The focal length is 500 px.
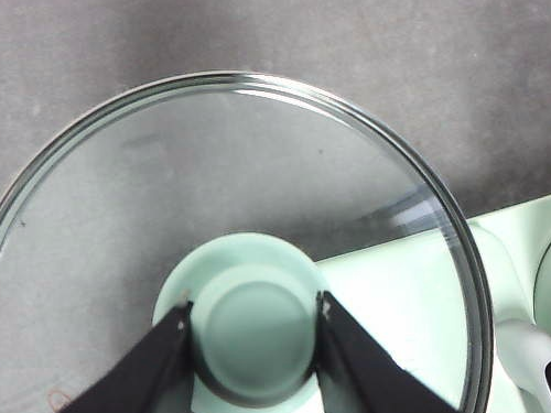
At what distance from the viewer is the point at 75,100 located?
381 mm

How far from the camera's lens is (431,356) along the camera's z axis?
10.88 inches

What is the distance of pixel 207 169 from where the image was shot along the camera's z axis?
1.244 feet

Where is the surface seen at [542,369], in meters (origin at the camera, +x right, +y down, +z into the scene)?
(0.132, 0.081, 0.257)

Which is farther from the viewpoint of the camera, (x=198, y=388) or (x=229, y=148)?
(x=229, y=148)

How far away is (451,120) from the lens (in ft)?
1.356

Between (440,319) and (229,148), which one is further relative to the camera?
(229,148)

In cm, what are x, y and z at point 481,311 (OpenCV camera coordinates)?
(6.5, 3.3, 16.2)

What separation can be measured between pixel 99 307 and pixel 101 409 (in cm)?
29.7

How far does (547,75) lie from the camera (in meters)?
0.430

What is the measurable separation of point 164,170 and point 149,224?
0.043 m

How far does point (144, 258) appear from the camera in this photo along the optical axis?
0.360m

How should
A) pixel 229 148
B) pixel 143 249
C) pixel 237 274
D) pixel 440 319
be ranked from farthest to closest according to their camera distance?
pixel 229 148, pixel 143 249, pixel 440 319, pixel 237 274

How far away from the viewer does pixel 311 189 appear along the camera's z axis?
383mm

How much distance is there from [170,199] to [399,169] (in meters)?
0.236

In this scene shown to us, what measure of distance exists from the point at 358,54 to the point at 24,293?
12.47 inches

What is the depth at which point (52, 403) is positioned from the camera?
1.115 ft
